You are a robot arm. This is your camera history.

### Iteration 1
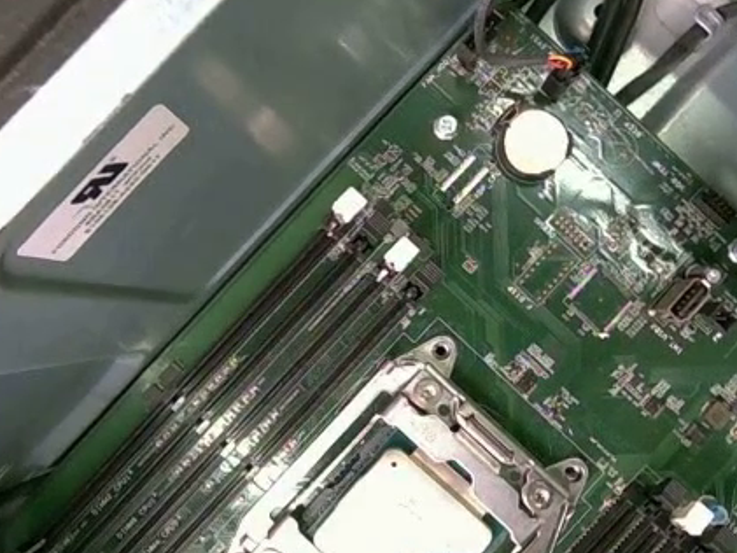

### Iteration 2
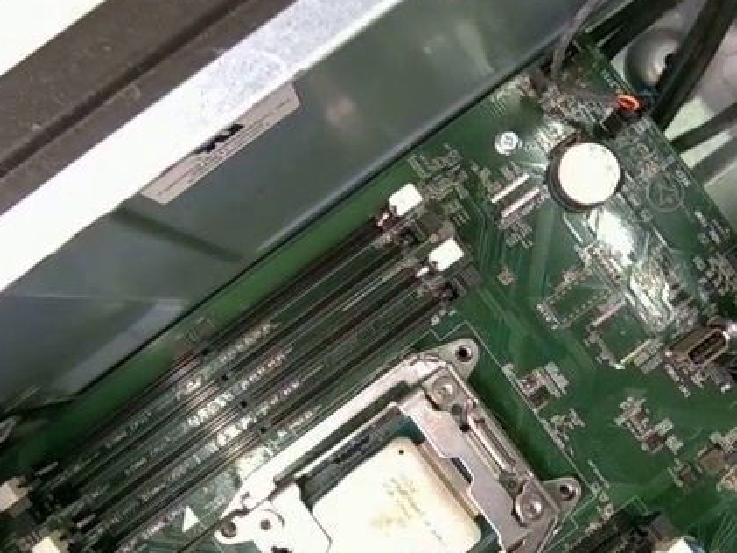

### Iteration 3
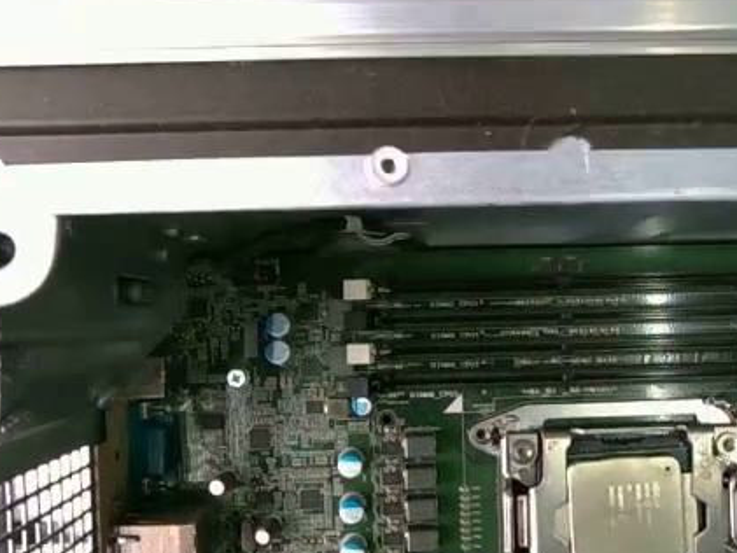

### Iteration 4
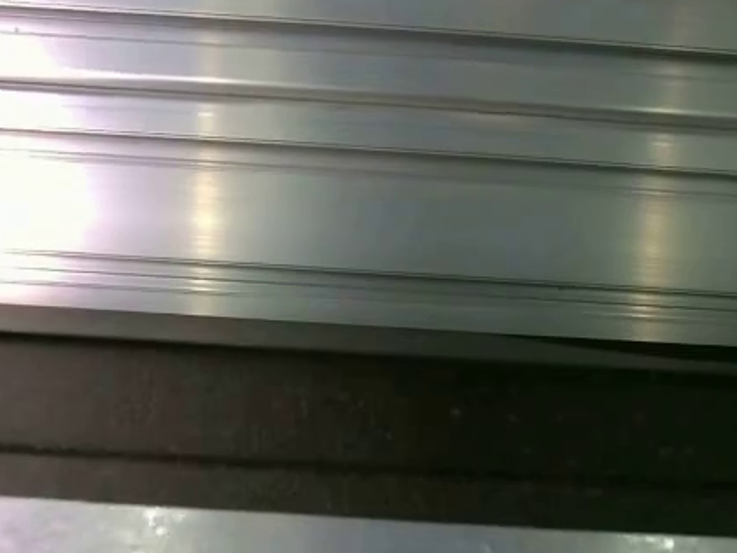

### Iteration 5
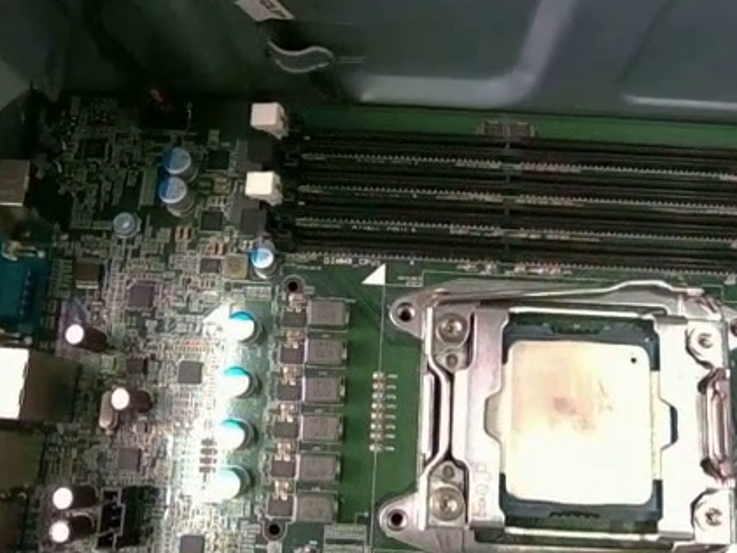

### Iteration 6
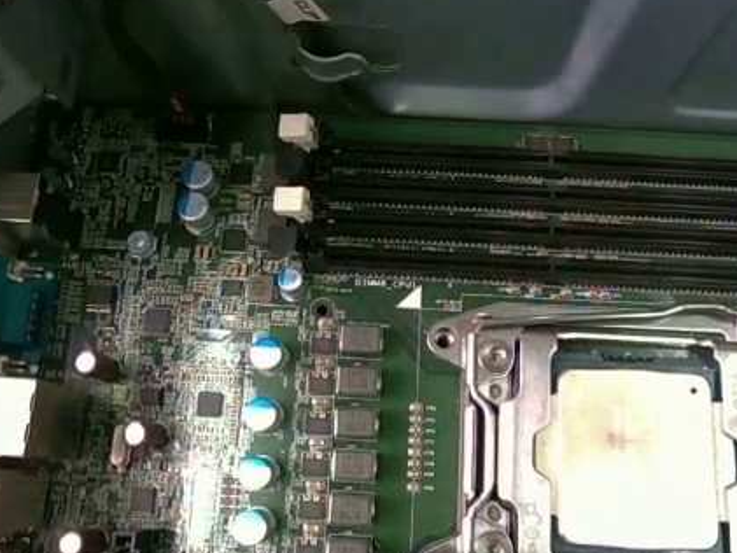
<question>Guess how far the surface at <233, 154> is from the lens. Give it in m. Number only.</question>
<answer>0.195</answer>
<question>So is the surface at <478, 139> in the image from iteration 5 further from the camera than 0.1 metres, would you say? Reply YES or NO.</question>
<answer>YES</answer>
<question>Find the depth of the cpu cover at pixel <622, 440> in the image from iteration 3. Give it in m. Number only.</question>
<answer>0.229</answer>
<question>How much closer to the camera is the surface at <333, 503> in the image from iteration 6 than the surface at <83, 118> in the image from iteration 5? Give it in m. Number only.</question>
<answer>0.049</answer>
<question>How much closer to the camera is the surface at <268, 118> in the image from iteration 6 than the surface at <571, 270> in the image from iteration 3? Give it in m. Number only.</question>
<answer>0.036</answer>
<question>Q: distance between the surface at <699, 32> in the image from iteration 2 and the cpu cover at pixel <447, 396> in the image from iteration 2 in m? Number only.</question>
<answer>0.152</answer>
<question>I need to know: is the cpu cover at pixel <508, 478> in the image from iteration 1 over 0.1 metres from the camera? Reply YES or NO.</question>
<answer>YES</answer>
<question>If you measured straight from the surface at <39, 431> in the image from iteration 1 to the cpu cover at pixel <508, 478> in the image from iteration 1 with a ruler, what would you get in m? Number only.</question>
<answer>0.136</answer>
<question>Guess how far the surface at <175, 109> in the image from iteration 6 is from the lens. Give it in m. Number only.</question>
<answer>0.185</answer>
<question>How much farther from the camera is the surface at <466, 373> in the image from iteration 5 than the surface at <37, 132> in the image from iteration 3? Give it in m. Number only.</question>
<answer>0.097</answer>
